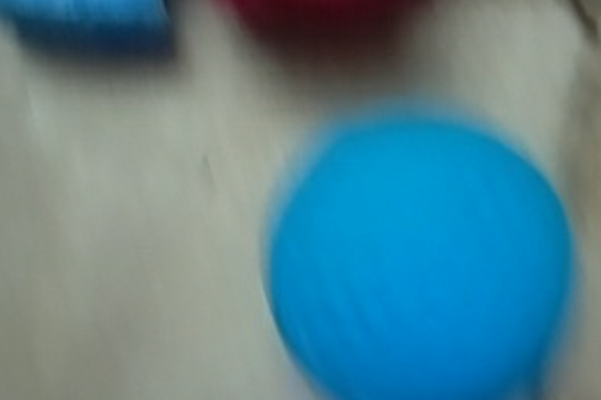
Question: Would a 0.02 metres slot accommodate the blue ball widthwise? (yes/no)
Answer: No

Question: Camera-to-blue ball range? Tell me briefly.
Answer: Around 0.084 metres.

